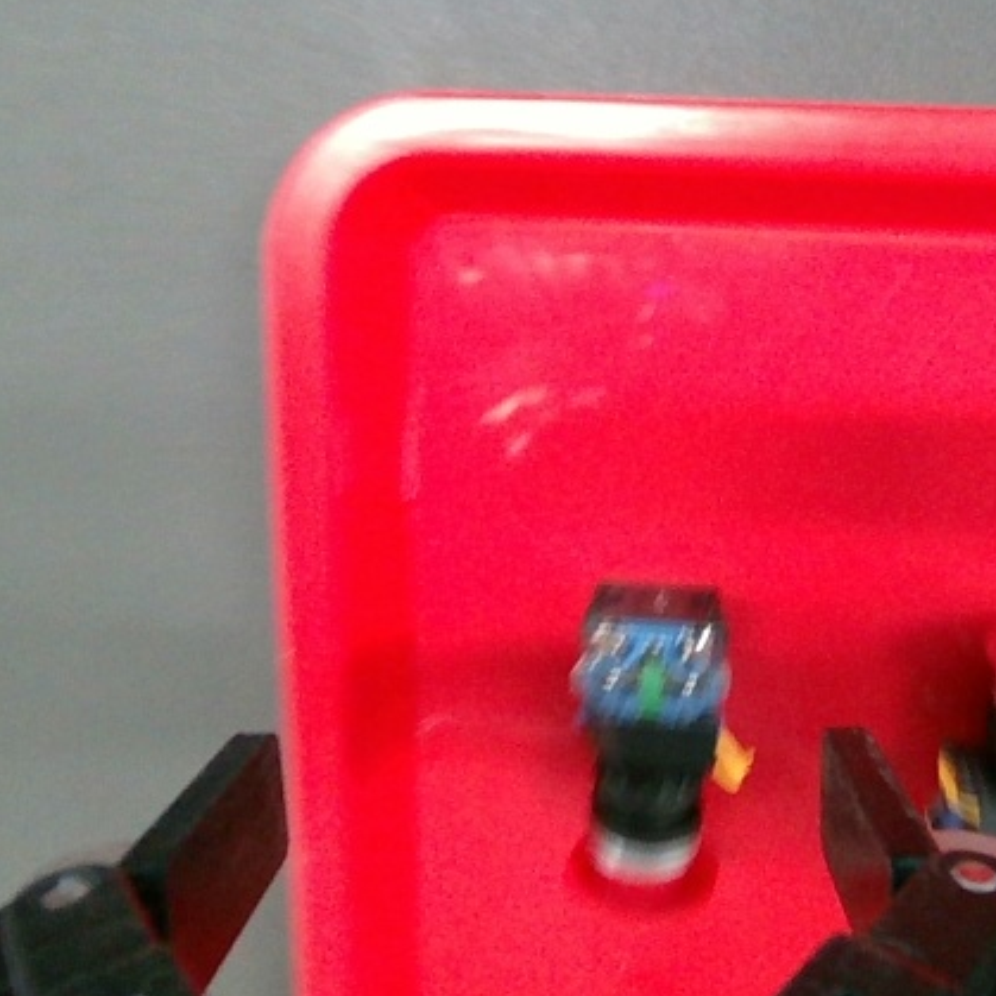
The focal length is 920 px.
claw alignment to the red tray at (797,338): Right by 0.056 m and up by 0.082 m.
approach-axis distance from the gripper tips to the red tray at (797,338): 0.072 m.
